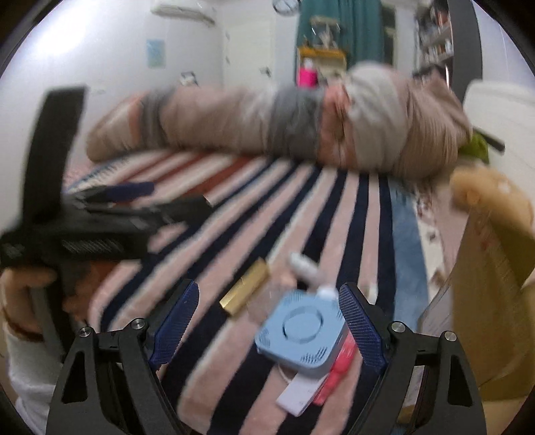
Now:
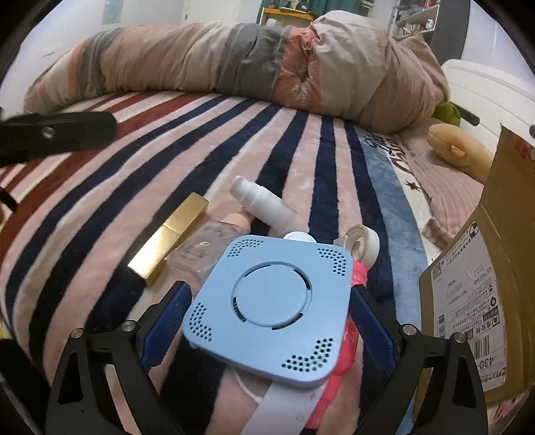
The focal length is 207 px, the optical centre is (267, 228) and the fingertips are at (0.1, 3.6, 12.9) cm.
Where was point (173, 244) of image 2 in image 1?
[249, 294]
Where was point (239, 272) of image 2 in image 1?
[287, 312]
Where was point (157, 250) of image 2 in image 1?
[239, 296]
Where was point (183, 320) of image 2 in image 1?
[255, 336]
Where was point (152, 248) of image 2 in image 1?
[236, 295]
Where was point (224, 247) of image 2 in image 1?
[280, 298]
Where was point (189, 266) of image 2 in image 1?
[260, 308]
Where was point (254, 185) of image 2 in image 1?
[300, 257]
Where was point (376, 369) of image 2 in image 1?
[368, 370]
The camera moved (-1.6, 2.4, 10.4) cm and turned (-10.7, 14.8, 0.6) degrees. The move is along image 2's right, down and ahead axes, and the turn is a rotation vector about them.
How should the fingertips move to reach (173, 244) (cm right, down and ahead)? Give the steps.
In image 1: (249, 294)
Lens distortion: too large to triangulate
Estimated depth ≈ 14.2 cm
Right of the camera ≈ -7.0 cm
Down from the camera ≈ 1.2 cm
From the fingertips = (right, down, depth) - fingertips = (-7.0, 1.2, 14.2) - (0.1, 3.6, 12.9) = (-7.1, -2.4, 1.3) cm
Between the fingers? no
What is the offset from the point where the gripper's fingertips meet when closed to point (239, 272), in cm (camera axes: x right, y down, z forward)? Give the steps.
In image 1: (287, 312)
Lens distortion: small
Corrected for the turn = (287, 312) rotated by (10.7, -14.8, -0.6) degrees = (234, 270)
Shift in x = 234 - 239 = -5 px, too small to triangulate
Estimated depth ≈ 11.4 cm
Right of the camera = (x - centre x) · depth / focal length = (239 - 267) · 11.4 / 207 = -1.5 cm
Down from the camera = (y - centre y) · depth / focal length = (272 - 228) · 11.4 / 207 = 2.4 cm
From the fingertips = (right, down, depth) - fingertips = (-1.5, 2.4, 11.4) - (0.1, 3.6, 12.9) = (-1.6, -1.2, -1.5) cm
Between the fingers? maybe
